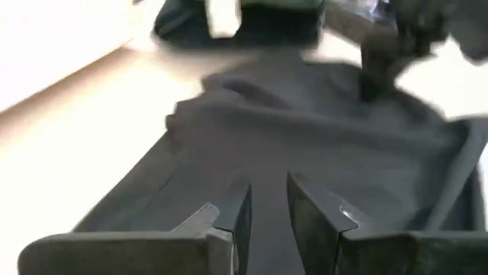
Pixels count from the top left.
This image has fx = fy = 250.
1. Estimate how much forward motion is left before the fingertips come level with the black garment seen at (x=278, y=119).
6 in.
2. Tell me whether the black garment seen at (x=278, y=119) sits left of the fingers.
No.
